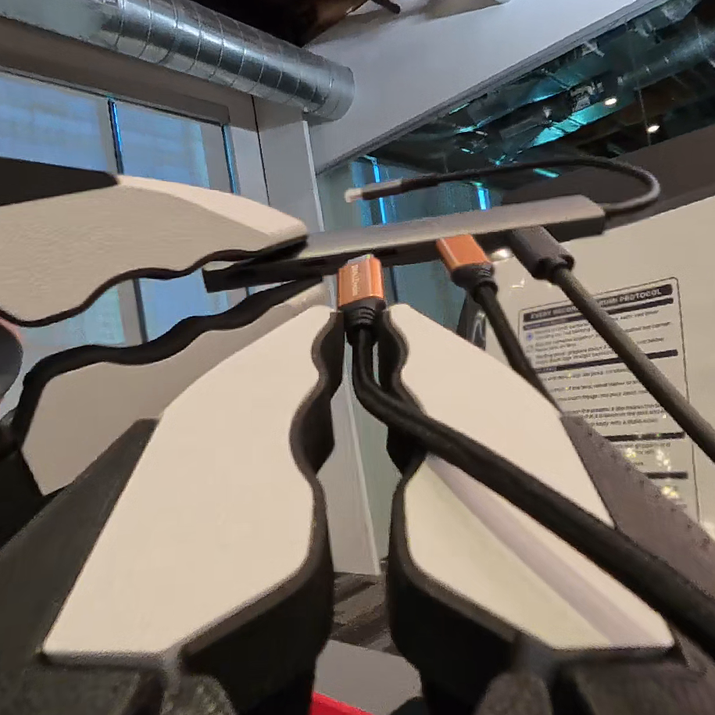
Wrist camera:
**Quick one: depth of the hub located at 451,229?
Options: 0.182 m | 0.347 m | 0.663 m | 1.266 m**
0.182 m

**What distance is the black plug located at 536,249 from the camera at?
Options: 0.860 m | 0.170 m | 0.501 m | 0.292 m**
0.170 m

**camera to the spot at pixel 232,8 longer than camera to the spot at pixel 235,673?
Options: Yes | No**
Yes

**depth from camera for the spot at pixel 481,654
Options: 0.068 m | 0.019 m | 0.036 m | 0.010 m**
0.068 m

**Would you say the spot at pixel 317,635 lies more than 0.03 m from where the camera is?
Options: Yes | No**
Yes

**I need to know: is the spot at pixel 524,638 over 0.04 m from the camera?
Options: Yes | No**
Yes

